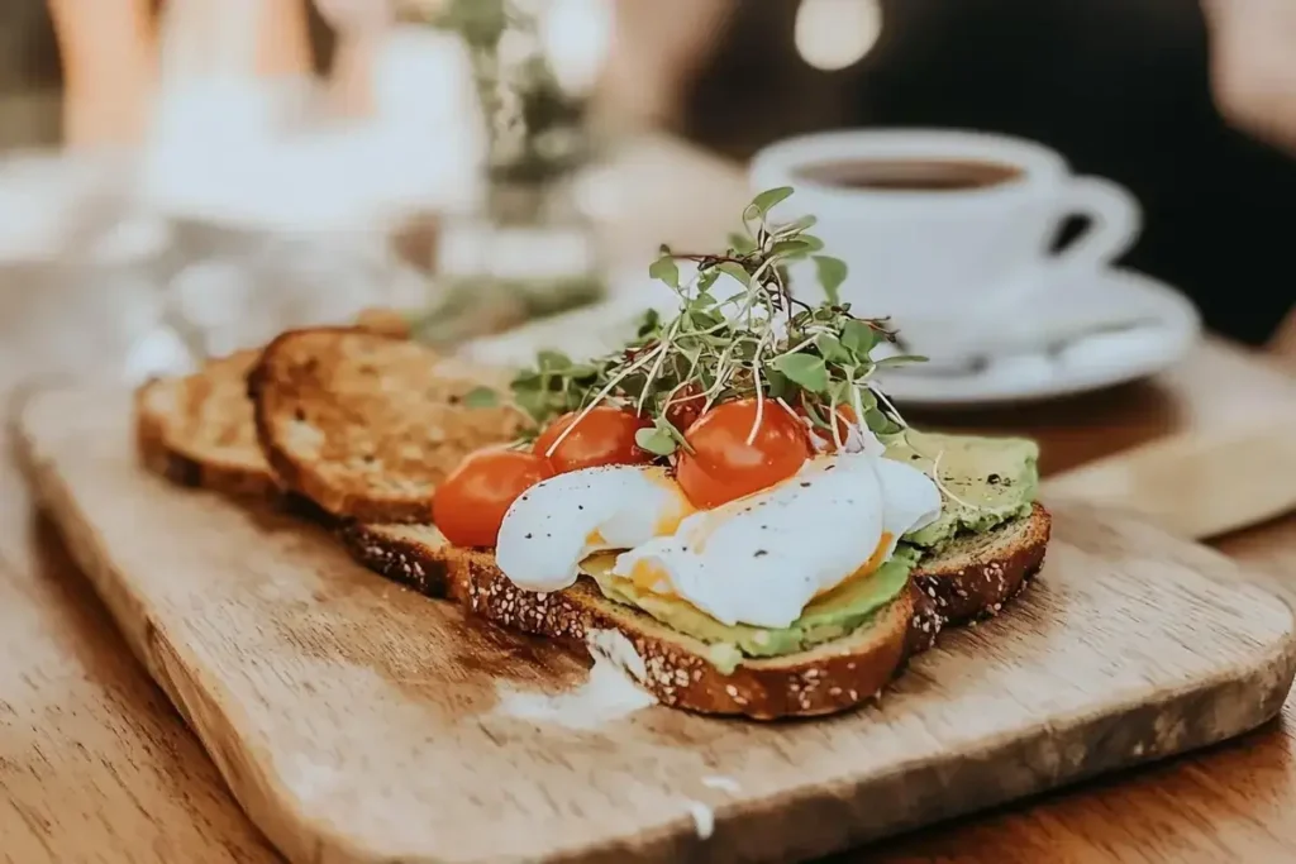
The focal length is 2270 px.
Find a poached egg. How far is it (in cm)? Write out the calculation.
Location: (725, 538)
Edges: (500, 542), (939, 510)
Size in the image = sqrt((939 - 500)**2 + (542 - 510)**2) = 440 px
True size ~ 9.5 cm
Distance = focal length * true size / size in the image = 2270 * 9.5 / 440 = 49.0 cm
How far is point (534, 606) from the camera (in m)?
0.513
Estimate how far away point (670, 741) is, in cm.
46.9
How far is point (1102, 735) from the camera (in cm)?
47.5
